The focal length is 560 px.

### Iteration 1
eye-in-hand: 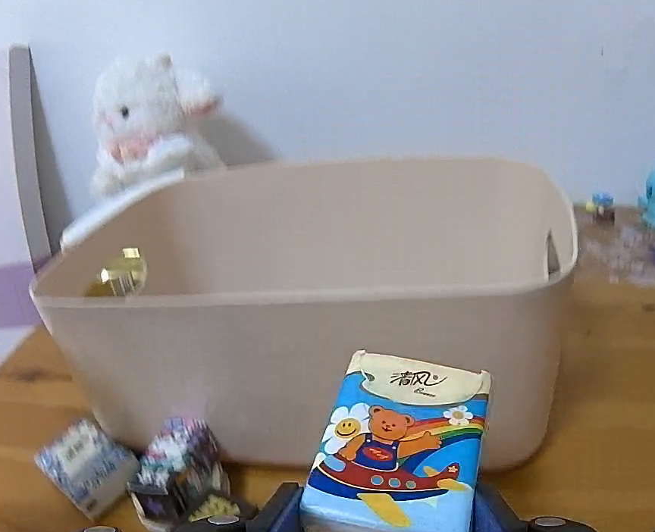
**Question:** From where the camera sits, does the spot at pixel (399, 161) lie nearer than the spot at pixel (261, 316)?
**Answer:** no


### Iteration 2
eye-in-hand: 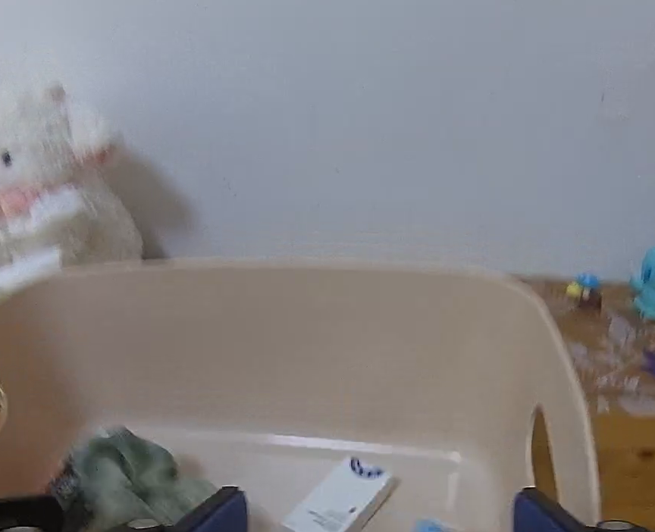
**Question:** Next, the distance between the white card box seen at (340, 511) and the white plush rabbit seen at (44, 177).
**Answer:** 366 millimeters

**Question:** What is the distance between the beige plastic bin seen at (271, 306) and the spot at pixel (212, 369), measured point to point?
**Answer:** 58 millimeters

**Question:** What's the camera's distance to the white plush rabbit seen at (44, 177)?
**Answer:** 441 millimeters

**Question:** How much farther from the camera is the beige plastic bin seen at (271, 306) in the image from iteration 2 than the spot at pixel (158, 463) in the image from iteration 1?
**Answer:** 40 millimeters

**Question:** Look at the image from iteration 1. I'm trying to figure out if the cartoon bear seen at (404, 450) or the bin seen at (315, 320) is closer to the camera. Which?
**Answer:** the cartoon bear

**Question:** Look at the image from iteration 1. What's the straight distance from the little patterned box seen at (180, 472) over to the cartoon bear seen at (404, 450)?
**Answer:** 167 millimeters

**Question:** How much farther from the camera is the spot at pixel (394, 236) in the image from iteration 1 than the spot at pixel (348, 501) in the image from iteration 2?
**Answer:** 153 millimeters

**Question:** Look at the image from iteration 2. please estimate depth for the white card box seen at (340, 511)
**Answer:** 270 millimeters

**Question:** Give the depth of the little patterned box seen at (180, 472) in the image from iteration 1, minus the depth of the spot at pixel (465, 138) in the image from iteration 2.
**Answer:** -223 millimeters

